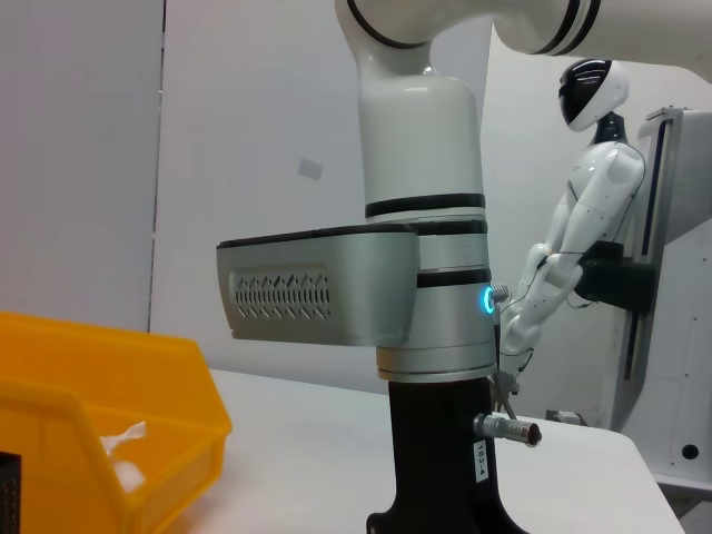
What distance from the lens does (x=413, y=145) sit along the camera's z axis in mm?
337

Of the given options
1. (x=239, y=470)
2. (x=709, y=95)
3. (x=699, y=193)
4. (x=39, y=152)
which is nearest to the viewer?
(x=239, y=470)

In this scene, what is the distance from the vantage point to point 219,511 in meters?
0.50

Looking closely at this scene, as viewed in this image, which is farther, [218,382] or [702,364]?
[702,364]

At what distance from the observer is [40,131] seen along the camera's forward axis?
0.67 m

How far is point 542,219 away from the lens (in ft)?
8.25

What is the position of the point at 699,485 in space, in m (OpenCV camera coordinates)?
(0.993, 0.612, 1.937)

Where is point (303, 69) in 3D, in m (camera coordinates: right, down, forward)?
(-0.056, -0.250, 0.846)

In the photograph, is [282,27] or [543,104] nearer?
[282,27]

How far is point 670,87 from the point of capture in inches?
94.29

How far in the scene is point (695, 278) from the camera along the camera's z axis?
6.195 feet

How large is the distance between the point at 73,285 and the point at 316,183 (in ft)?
1.02

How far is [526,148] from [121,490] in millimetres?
2331

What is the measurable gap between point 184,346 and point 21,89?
0.32 meters

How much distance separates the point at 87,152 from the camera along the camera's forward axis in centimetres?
75.5

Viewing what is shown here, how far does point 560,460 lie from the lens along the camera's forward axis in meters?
0.66

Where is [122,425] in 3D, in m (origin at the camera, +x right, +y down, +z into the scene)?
(-0.168, 0.116, 0.510)

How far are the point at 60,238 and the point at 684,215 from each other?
169.1cm

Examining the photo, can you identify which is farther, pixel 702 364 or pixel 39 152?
pixel 702 364

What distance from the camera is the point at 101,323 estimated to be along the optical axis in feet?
2.61

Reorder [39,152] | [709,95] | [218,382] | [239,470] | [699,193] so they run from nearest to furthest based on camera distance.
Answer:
[239,470] < [39,152] < [218,382] < [699,193] < [709,95]

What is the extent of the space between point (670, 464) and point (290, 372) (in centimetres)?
153.5

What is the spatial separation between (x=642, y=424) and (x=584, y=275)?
46.2 cm
